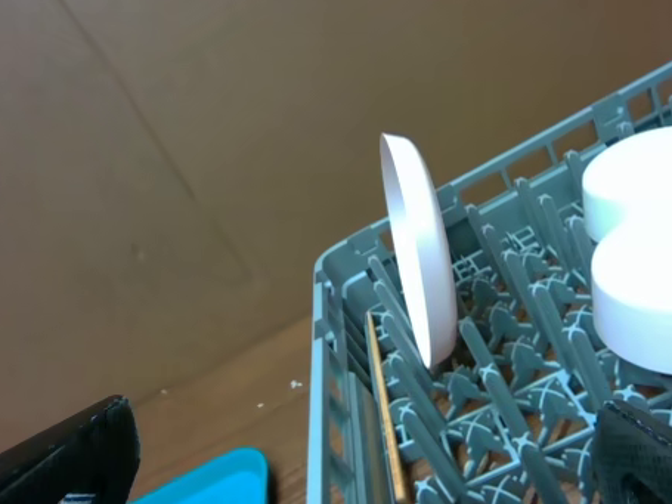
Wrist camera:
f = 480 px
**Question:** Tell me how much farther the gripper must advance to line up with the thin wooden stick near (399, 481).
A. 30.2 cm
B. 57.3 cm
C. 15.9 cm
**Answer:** C

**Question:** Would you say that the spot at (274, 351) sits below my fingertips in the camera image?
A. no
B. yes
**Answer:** A

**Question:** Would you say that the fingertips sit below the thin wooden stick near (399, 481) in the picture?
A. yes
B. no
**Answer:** B

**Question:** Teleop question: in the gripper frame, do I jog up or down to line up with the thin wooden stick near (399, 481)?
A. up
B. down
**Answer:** B

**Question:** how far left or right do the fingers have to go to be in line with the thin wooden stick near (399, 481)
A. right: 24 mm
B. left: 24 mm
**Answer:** A

